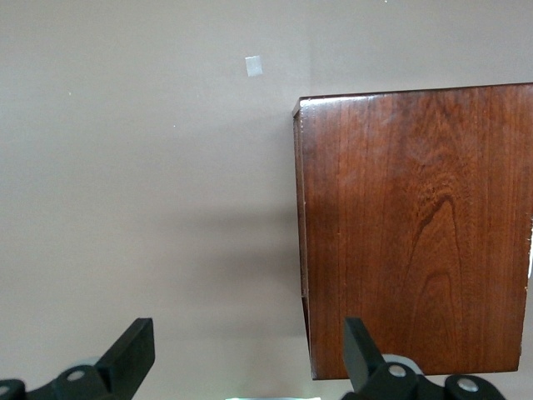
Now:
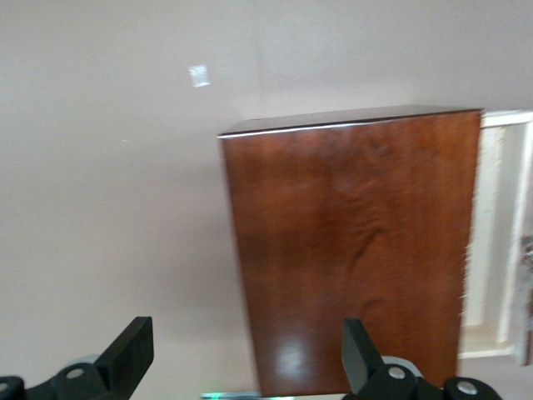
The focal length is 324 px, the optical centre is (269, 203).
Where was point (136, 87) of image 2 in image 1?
[192, 75]
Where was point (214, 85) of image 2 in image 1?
[267, 75]
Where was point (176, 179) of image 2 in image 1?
[222, 166]
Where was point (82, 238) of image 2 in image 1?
[121, 224]
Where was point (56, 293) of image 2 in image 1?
[86, 282]
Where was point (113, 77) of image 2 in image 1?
[171, 64]
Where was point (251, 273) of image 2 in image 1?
[319, 240]
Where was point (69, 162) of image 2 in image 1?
[117, 146]
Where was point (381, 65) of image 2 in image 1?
[425, 63]
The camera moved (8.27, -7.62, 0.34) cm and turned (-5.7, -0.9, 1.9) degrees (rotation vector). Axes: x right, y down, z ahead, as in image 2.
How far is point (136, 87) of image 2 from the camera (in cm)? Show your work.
Match in image 1: (192, 75)
Lens distortion: small
With the camera's turn undone = (192, 75) rotated by (5.7, 0.9, -1.9) degrees = (189, 39)
Disparity in x = 189 - 136 = 53 px
Pixels from centre = 189 - 269 = -80 px
Depth = (focal length * move right - pixels from centre * move ahead) / disparity = (324 * 8.27 - (-80) * 0.34) / 53 = (2679.48 - (-27.2)) / 53 = 2706.68 / 53 = 51.1 cm
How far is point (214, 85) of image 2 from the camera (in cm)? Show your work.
Match in image 1: (267, 75)
Lens distortion: small
With the camera's turn undone = (267, 75) rotated by (5.7, 0.9, -1.9) degrees = (267, 36)
Disparity in x = 267 - 214 = 53 px
Pixels from centre = 267 - 269 = -2 px
Depth = (focal length * move right - pixels from centre * move ahead) / disparity = (324 * 8.27 - (-2) * 0.34) / 53 = (2679.48 - (-0.68)) / 53 = 2680.16 / 53 = 50.6 cm
